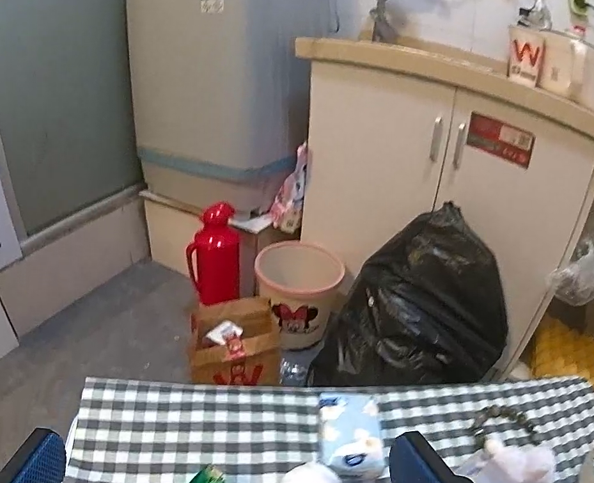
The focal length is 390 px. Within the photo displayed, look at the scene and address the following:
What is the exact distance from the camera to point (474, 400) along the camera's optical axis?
352mm

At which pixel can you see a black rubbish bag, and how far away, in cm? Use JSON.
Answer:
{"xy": [421, 304], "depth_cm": 83.6}

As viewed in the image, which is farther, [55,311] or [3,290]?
[55,311]

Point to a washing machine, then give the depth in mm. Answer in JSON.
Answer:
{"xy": [222, 73], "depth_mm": 921}

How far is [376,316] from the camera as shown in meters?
0.868

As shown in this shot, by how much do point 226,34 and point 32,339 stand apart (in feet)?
3.460

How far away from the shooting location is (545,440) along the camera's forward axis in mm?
312

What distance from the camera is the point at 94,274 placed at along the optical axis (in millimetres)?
1230

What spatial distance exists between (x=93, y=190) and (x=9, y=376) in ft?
2.120

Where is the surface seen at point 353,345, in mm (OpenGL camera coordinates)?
(135, -234, -883)

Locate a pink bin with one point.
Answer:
(300,291)

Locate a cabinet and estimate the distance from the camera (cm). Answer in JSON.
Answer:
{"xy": [466, 151], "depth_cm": 81.4}

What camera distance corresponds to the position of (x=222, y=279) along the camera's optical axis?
3.448 ft

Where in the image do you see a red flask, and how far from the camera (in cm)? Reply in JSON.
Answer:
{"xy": [213, 253], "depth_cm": 100.3}

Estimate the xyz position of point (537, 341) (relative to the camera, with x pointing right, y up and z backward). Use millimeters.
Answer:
(727, -246, -990)

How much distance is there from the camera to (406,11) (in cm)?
109.2

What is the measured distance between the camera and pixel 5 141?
832 millimetres

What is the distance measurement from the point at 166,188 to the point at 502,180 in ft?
3.165

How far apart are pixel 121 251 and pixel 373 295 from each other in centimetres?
90.7

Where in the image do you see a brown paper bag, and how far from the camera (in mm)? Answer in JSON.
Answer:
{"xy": [236, 346], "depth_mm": 756}

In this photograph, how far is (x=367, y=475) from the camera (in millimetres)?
271

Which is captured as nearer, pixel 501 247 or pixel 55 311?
pixel 501 247

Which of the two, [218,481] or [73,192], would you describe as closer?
[218,481]
